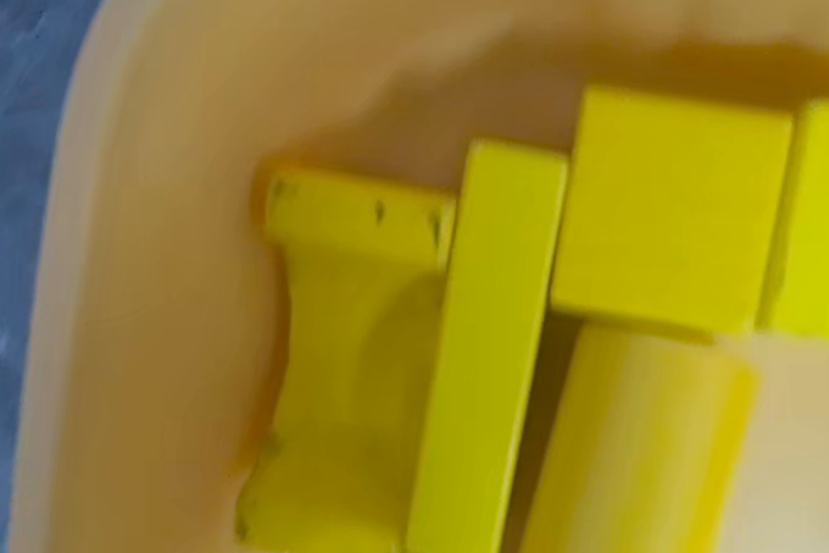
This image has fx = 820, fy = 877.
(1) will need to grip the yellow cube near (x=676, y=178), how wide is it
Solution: About 2.9 centimetres.
